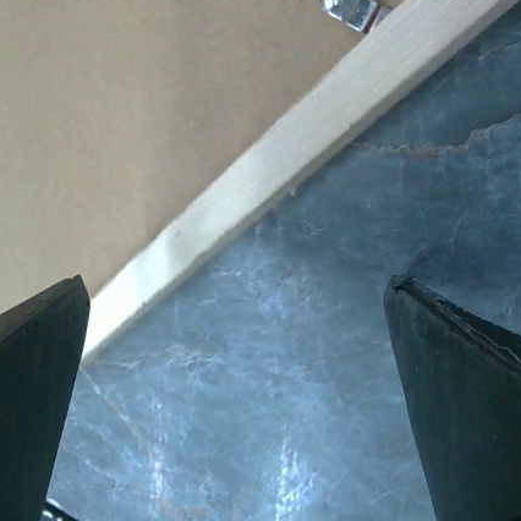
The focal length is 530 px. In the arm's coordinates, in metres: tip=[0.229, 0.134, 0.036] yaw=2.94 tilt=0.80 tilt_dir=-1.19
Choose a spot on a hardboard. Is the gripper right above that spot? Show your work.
Hardboard: at (17, 86)
Spot straight below the gripper: (279, 261)
Error right in the picture ≈ -0.116 m
Error up in the picture ≈ 0.057 m
Picture right, in the arm's axes = (cos(yaw), sin(yaw)) = (cos(2.94), sin(2.94)) = (-0.980, 0.200)
Picture up, in the arm's axes = (-sin(yaw), cos(yaw)) = (-0.200, -0.980)
Move = error right · picture right + error up · picture up = -0.116 · (-0.980, 0.200) + 0.057 · (-0.200, -0.980) = (0.102, -0.079) m
New position = tip + move = (0.229, 0.134) + (0.102, -0.079) = (0.331, 0.055) m
Length of the move = √(0.102² + (-0.079)²) = 0.129 m
Lined up (within 0.02 m)? 0.129 ≥ 0.02, so no
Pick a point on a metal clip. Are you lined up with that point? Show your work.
Metal clip: at (352, 7)
Spot straight below the gripper: (279, 261)
Error right in the picture ≈ 0.021 m
Error up in the picture ≈ 0.076 m
Picture right, in the arm's axes = (cos(yaw), sin(yaw)) = (cos(2.94), sin(2.94)) = (-0.980, 0.200)
Picture up, in the arm's axes = (-sin(yaw), cos(yaw)) = (-0.200, -0.980)
Move = error right · picture right + error up · picture up = 0.021 · (-0.980, 0.200) + 0.076 · (-0.200, -0.980) = (-0.036, -0.070) m
New position = tip + move = (0.229, 0.134) + (-0.036, -0.070) = (0.193, 0.064) m
Length of the move = √((-0.036)² + (-0.070)²) = 0.079 m
Lined up (within 0.02 m)? 0.079 ≥ 0.02, so no
